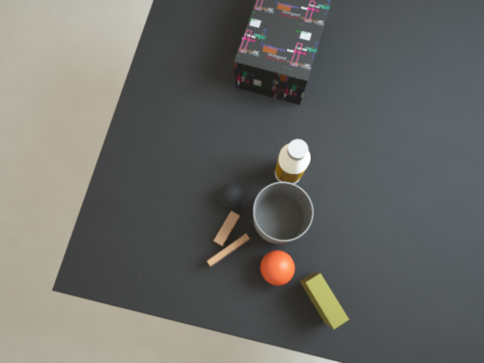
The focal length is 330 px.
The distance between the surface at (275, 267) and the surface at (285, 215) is 104mm.
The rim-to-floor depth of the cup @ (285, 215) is 77mm.
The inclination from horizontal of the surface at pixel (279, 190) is 88 deg.
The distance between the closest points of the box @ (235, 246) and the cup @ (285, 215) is 19mm.
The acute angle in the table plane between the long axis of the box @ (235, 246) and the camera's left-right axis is 35 deg.
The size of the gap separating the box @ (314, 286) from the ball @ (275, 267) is 18mm.
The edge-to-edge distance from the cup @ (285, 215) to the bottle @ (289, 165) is 17mm.
